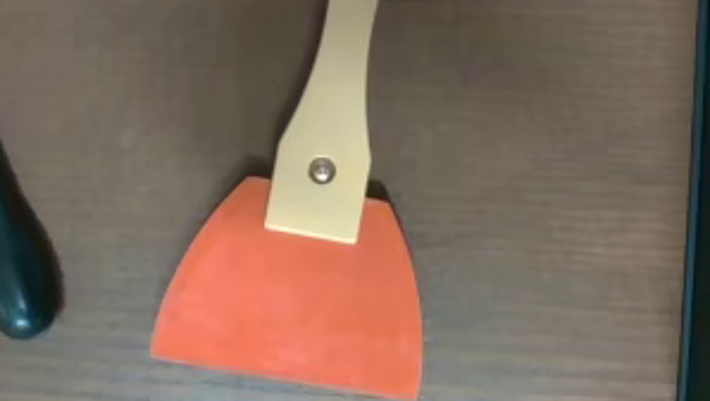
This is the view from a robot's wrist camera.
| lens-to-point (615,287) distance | 298 mm |
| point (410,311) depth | 280 mm |
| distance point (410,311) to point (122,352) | 108 mm |
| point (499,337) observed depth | 294 mm |
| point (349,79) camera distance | 284 mm |
